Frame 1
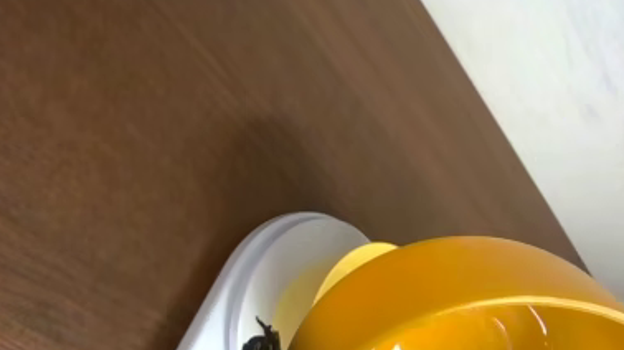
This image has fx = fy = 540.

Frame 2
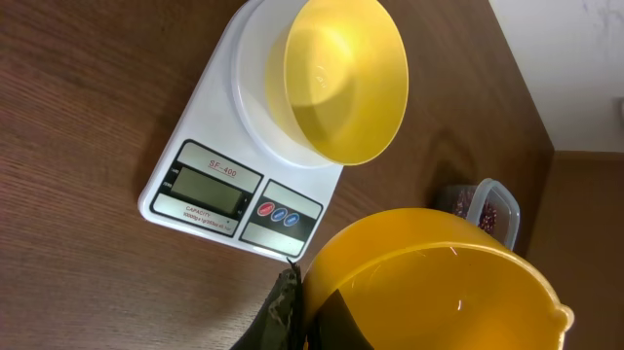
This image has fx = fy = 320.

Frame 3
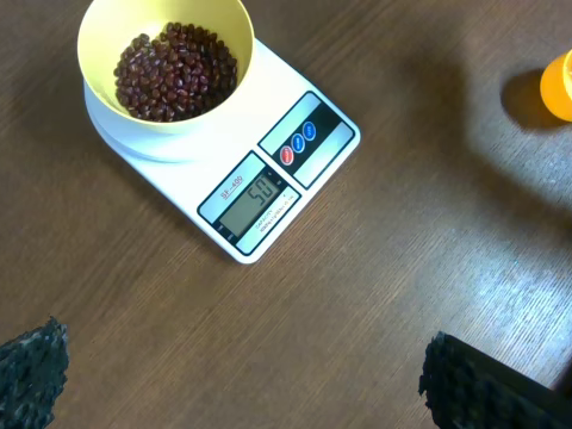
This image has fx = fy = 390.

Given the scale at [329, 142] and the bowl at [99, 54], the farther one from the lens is the scale.
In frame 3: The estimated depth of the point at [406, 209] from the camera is 34.5 cm.
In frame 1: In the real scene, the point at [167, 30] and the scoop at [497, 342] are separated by 29.0 cm, point to point.
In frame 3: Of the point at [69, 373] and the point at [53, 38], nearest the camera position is the point at [69, 373].
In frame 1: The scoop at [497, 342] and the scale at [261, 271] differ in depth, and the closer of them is the scoop.
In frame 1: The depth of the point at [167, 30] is 33.1 cm.
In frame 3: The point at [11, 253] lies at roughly 29.2 cm from the camera.
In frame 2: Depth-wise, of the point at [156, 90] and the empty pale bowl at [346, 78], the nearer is the point at [156, 90].
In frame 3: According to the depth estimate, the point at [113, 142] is 29.8 cm from the camera.
